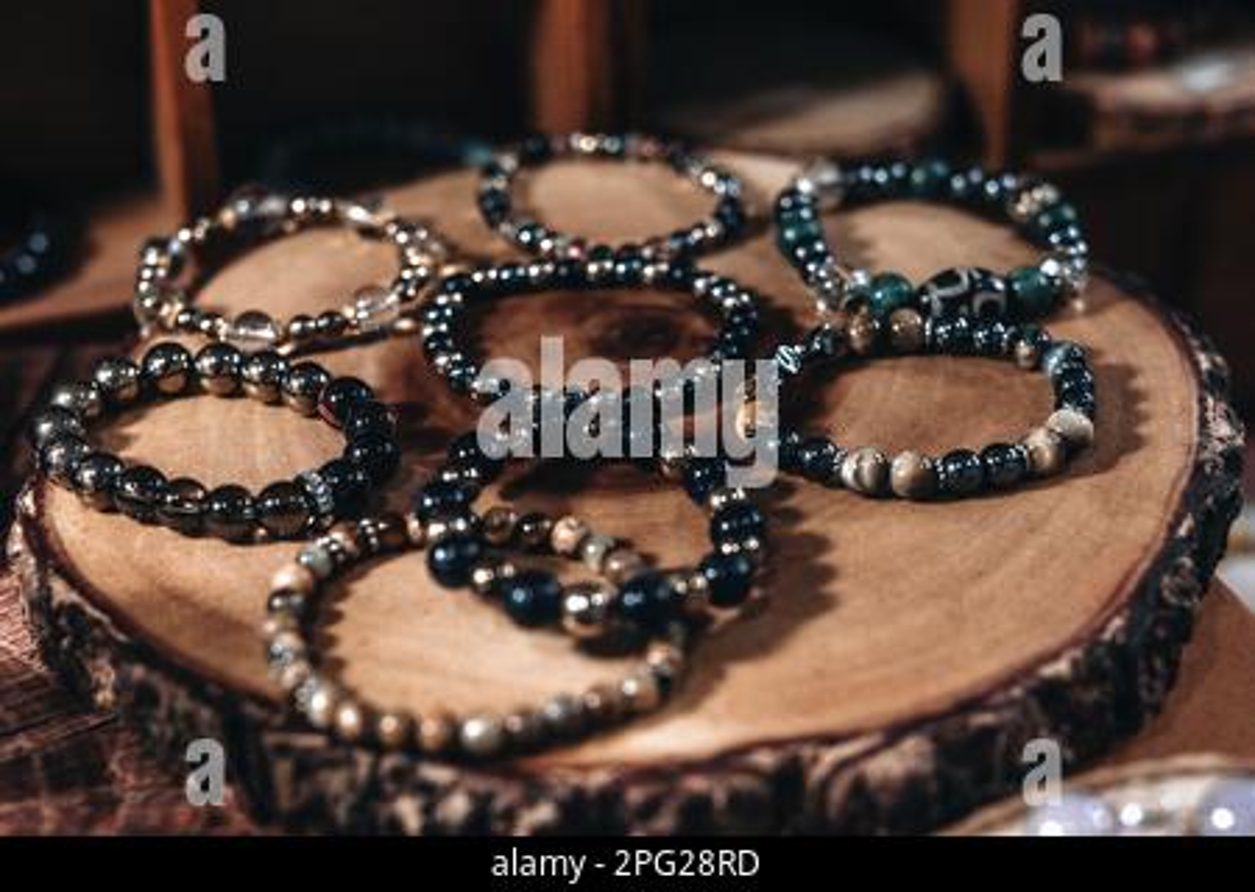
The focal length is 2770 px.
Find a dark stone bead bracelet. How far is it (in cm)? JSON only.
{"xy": [224, 500], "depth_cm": 53.7}
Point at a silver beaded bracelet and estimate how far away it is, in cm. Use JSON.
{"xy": [266, 224], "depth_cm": 65.4}
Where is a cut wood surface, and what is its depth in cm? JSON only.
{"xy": [782, 684], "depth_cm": 49.7}
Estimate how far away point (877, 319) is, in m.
0.593
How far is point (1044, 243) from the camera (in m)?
0.640
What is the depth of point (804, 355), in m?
0.587
